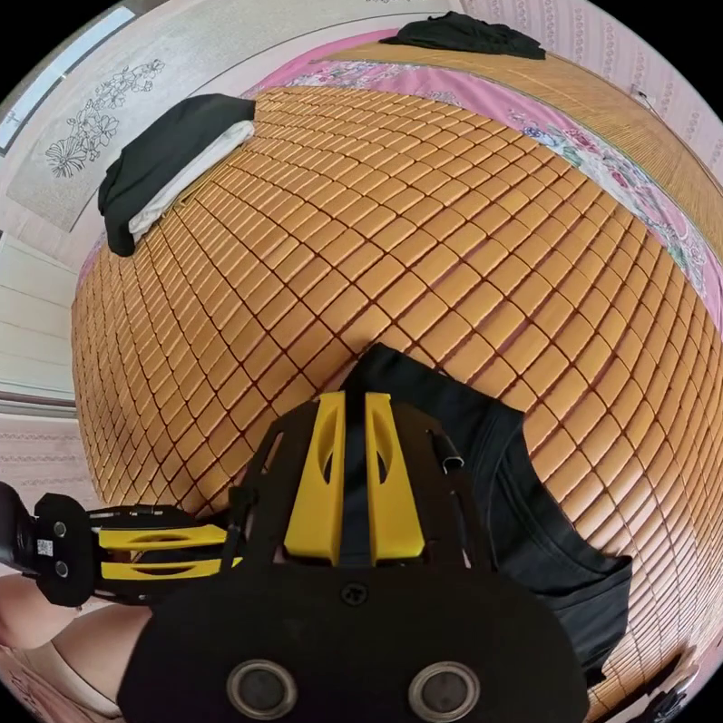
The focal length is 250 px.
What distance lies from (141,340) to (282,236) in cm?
24.1

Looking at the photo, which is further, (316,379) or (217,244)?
(217,244)

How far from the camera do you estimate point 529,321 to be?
0.175m

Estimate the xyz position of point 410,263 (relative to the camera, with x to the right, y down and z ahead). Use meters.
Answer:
(0.041, -0.084, 0.208)

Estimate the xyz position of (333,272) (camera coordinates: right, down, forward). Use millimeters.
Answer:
(-25, -79, 220)

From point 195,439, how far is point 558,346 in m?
0.336

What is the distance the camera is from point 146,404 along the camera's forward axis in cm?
24.2

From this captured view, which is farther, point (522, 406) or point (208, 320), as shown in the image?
point (208, 320)

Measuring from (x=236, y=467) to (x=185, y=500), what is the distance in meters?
0.086

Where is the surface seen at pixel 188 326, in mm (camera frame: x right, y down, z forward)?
(-198, -46, 253)

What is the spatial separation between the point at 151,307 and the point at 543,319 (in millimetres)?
454

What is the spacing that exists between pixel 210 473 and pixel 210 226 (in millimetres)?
312

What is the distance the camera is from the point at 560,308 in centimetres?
17.1

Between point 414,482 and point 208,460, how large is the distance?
0.721 ft

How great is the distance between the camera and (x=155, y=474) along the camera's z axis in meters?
0.218

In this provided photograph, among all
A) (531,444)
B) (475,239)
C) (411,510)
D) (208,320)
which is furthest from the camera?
(208,320)

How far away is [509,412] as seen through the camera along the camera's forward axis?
15.6 centimetres

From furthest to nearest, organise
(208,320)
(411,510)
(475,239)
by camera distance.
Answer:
(208,320)
(475,239)
(411,510)

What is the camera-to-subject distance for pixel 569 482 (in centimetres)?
13.9

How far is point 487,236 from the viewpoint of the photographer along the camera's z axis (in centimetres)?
20.0

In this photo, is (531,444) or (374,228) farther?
(374,228)

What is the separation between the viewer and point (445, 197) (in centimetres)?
21.8

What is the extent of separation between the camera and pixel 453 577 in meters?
0.040
